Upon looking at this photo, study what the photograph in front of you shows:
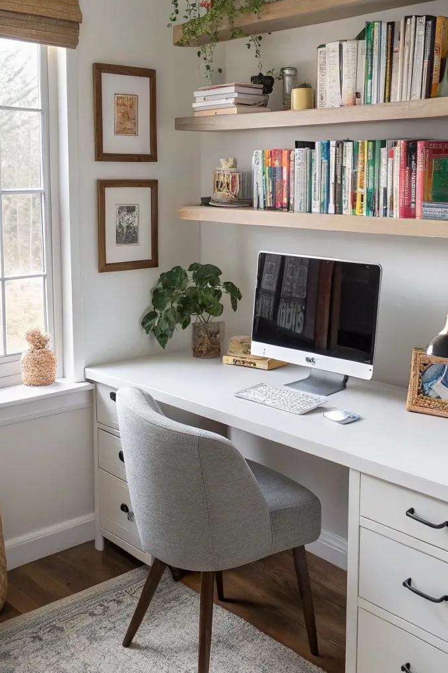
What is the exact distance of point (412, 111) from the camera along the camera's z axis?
2.15 meters

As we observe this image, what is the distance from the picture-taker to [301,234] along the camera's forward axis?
2869 millimetres

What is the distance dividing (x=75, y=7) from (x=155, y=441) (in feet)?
5.39

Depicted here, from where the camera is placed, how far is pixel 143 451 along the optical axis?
207 centimetres

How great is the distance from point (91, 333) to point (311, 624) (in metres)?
1.32

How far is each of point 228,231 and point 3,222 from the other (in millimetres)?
909

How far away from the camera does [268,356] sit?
270cm

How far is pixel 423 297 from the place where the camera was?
8.22ft

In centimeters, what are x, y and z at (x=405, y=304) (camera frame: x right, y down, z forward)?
(61, -11, 256)

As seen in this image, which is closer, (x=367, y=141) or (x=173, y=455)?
(x=173, y=455)

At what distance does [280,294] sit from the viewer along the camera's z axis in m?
2.65

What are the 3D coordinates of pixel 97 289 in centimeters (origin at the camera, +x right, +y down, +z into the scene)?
(-49, -18, 298)

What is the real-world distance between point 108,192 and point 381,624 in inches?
70.3

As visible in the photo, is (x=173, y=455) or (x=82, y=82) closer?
(x=173, y=455)

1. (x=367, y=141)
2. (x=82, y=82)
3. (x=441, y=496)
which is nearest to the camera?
(x=441, y=496)

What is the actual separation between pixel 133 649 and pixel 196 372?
0.92 metres

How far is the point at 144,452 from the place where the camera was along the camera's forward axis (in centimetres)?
207

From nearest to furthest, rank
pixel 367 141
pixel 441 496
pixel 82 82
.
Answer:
1. pixel 441 496
2. pixel 367 141
3. pixel 82 82

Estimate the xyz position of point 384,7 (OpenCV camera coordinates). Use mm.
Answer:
(513, -1046, 2364)

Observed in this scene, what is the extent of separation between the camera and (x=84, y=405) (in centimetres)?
296

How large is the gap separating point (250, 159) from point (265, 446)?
1.14 metres

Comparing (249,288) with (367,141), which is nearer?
(367,141)

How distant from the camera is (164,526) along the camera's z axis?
212 cm
